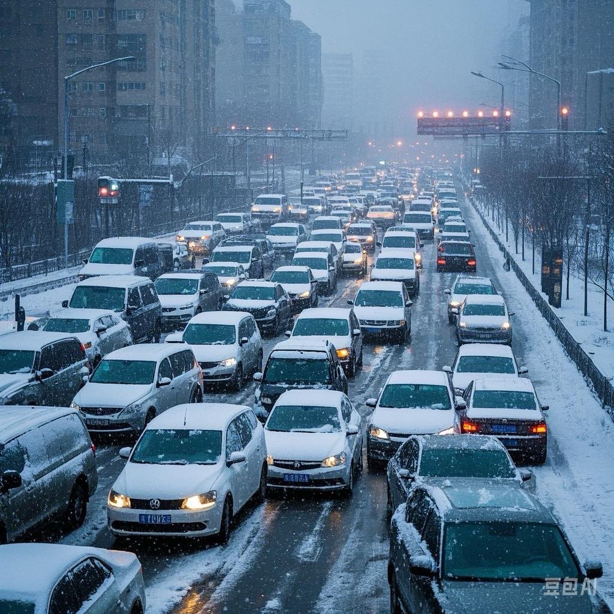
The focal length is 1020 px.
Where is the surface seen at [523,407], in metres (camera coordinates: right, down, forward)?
(3.86, 1.79, 18.20)

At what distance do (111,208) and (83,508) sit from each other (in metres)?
46.5

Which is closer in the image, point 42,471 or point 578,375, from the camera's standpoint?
point 42,471

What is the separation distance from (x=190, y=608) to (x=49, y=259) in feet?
126

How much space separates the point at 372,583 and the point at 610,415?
10495 millimetres

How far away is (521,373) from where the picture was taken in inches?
914

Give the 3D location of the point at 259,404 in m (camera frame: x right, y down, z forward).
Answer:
(-0.92, 1.90, 19.89)

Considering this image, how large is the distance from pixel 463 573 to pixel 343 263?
39.6 metres

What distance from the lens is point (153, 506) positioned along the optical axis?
40.2 feet

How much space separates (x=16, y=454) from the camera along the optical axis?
12.0 metres

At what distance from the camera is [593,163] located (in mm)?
45094

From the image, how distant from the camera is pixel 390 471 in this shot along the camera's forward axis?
1356 cm

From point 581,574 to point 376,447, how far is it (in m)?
8.59

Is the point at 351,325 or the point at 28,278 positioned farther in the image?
the point at 28,278

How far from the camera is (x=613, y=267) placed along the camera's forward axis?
33.3m

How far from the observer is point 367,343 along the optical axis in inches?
1220

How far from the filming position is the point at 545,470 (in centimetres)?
1725

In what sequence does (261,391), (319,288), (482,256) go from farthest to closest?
(482,256)
(319,288)
(261,391)

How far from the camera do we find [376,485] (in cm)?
1608

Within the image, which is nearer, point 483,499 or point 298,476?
point 483,499

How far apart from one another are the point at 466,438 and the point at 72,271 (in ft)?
116

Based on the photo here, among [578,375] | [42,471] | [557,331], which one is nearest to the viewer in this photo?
[42,471]

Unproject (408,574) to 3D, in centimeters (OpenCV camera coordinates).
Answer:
(90, 236, 902)
